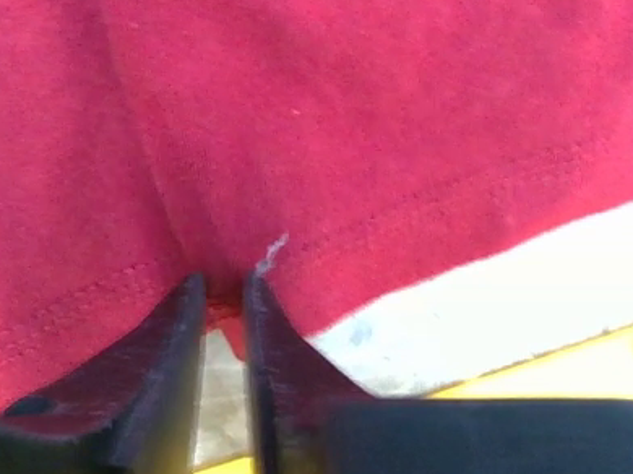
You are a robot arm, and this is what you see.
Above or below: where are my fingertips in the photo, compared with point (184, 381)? Above.
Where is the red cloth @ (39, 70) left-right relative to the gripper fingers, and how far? Left 3.5 centimeters.
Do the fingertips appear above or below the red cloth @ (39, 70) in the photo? Below.
